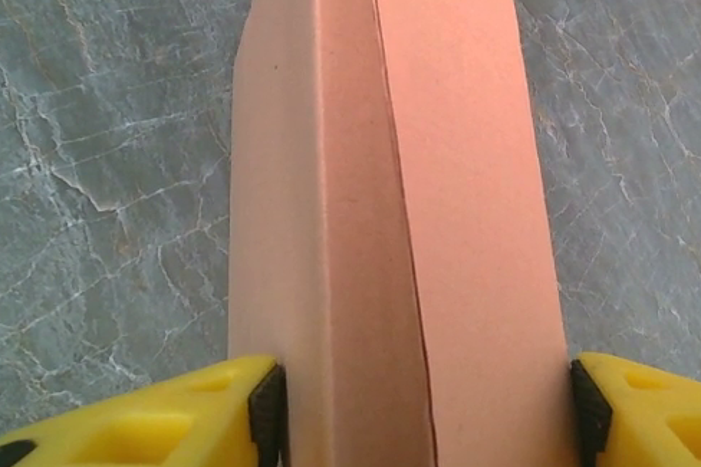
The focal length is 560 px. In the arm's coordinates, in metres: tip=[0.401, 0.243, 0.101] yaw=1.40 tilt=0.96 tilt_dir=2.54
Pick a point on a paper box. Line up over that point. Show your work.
Paper box: at (448, 191)
Going straight down, the gripper lands at: (428, 381)
Gap right in the image ~ -0.009 m (measured parallel to the ground, though from here the point appears right of the landing spot)
Gap up in the image ~ 0.026 m
Image right, in the arm's axes = (cos(yaw), sin(yaw)) = (cos(1.40), sin(1.40)) = (0.170, 0.985)
Image up, in the arm's axes = (-sin(yaw), cos(yaw)) = (-0.985, 0.170)
Move = gap right * image right + gap up * image up = -0.009 * (0.170, 0.985) + 0.026 * (-0.985, 0.170) = (-0.027, -0.004) m
New position = tip + move = (0.401, 0.243) + (-0.027, -0.004) = (0.374, 0.239) m
Length of the move = sqrt((-0.027)**2 + (-0.004)**2) = 0.027 m
Already lined up (within 0.02 m)? 0.027 >= 0.02, so no
